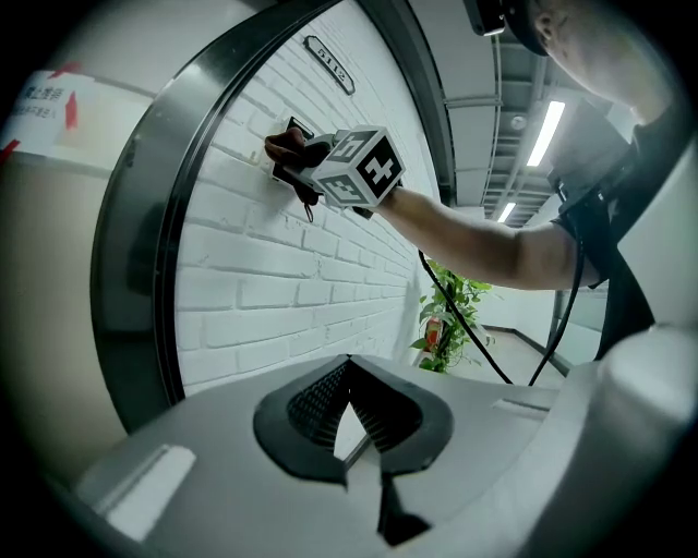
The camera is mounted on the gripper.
The z-distance from the camera to the spot at (396, 134) is 80.6 cm.
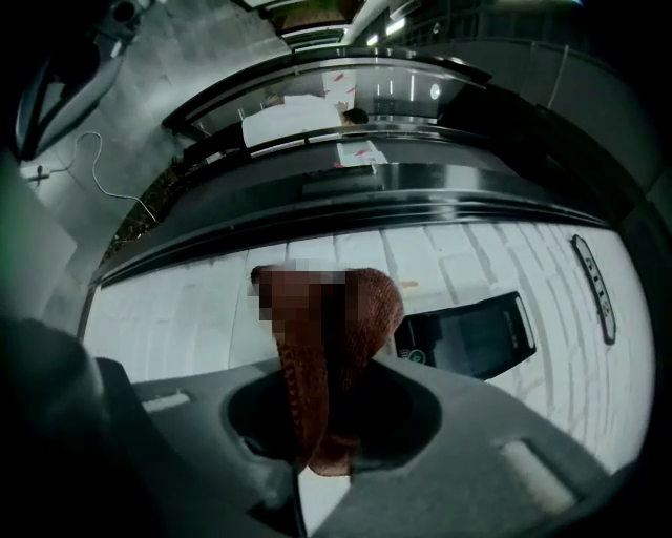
The z-distance from the camera to the spot at (215, 235) is 20.3 cm.
